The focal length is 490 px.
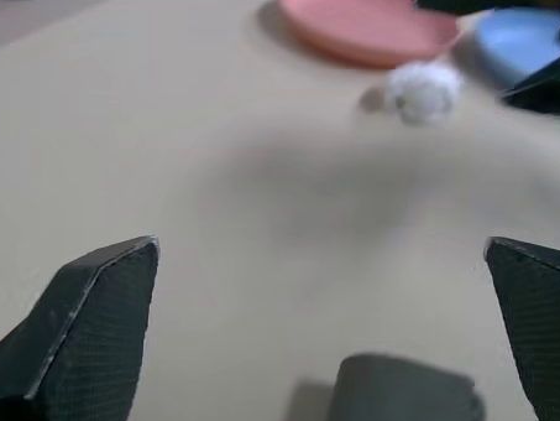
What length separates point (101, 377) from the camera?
7.2 centimetres

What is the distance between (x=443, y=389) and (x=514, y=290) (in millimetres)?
114

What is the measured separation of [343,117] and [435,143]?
7.5 cm

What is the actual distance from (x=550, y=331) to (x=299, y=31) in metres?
0.44

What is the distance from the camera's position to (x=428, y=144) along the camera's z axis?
1.224 feet

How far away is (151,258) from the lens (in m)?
0.10

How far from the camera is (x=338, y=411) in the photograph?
0.18m

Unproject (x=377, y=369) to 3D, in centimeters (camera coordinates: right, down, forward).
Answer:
(3.9, 6.4, 19.4)

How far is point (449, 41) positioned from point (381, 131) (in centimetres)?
16.7

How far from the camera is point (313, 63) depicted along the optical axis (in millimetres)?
450

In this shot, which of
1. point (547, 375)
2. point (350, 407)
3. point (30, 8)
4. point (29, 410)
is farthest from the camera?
point (30, 8)

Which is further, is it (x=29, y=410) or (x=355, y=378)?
(x=355, y=378)

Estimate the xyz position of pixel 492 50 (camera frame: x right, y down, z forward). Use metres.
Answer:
(0.203, -0.153, 0.459)

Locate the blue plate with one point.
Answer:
[506,41]

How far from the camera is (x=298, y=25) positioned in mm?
470

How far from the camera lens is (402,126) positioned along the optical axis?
0.39m

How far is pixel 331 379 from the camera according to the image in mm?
221

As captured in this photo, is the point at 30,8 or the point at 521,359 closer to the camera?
the point at 521,359
